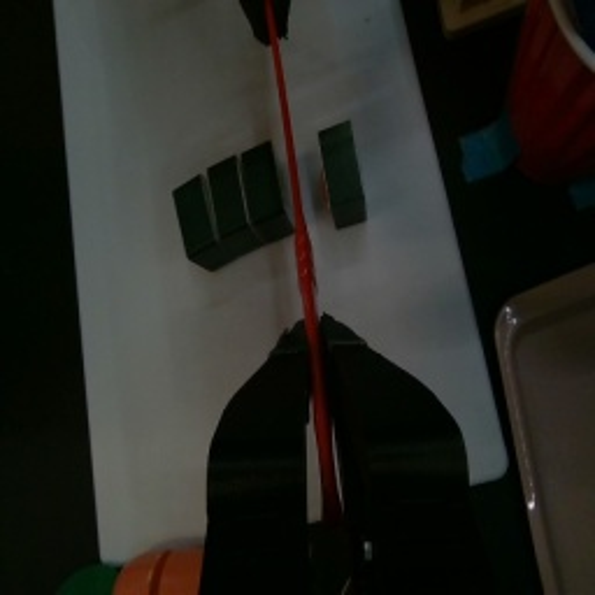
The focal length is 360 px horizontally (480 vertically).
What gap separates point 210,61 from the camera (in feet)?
0.902

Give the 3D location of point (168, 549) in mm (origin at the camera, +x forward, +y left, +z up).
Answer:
(219, 80, -115)

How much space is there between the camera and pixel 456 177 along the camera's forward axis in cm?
23.2

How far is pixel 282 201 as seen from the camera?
0.708 ft

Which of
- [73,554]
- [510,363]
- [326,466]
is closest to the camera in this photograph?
[326,466]

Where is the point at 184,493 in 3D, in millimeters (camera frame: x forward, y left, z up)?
(244, 78, -99)

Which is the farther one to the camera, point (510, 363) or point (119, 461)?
point (119, 461)

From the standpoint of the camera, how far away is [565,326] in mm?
208

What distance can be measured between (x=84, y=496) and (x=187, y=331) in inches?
4.58

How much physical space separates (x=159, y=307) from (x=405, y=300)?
0.172m

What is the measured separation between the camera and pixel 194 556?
21.1 cm

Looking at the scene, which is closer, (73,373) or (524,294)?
(524,294)

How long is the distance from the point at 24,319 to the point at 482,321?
0.336 meters

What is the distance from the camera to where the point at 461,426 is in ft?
0.706

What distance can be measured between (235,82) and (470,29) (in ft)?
0.537

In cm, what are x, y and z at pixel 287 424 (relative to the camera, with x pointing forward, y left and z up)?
(7.8, 0.3, -2.0)

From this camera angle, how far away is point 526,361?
0.689 ft

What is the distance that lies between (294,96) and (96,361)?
0.676 ft

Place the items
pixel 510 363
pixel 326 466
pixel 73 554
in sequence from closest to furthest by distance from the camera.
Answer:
pixel 326 466 < pixel 510 363 < pixel 73 554

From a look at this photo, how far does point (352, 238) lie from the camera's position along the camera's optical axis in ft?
0.791

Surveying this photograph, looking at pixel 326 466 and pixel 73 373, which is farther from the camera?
pixel 73 373

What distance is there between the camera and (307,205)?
0.249 meters

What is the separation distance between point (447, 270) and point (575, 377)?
0.082 metres
